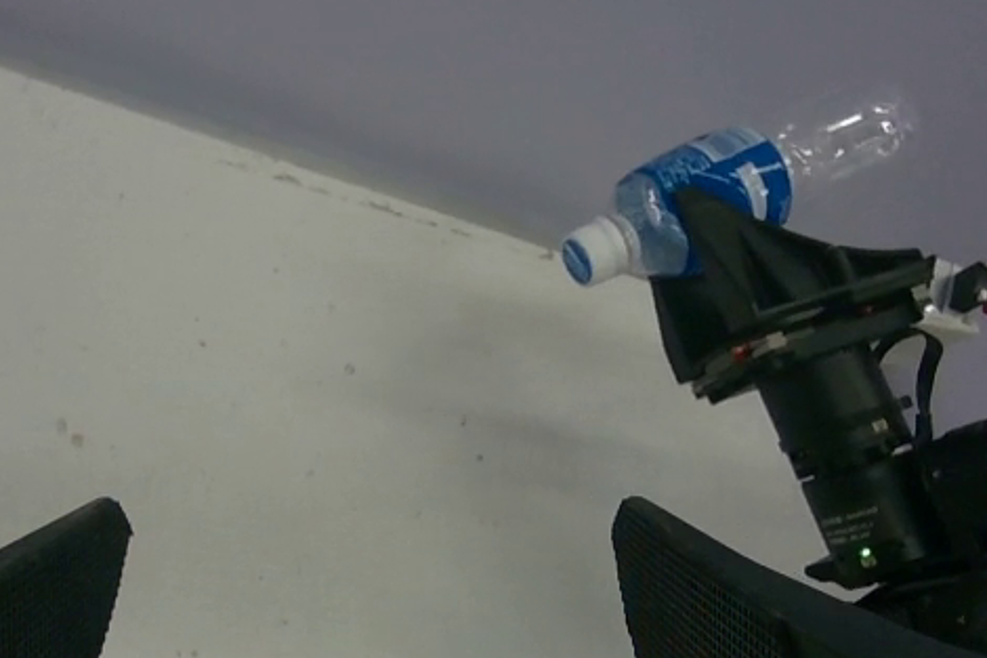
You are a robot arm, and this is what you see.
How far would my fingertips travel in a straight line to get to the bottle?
391 mm
